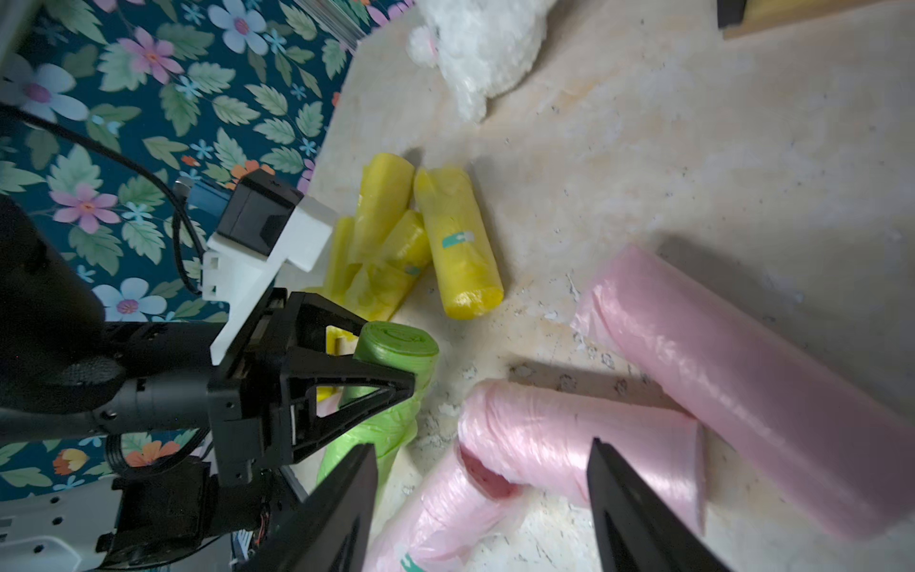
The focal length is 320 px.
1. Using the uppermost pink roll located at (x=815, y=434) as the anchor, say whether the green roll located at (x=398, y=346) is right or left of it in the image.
left
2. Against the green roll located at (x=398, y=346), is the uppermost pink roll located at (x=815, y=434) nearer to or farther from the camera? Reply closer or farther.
closer
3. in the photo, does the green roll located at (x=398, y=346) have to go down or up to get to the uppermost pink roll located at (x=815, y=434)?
down
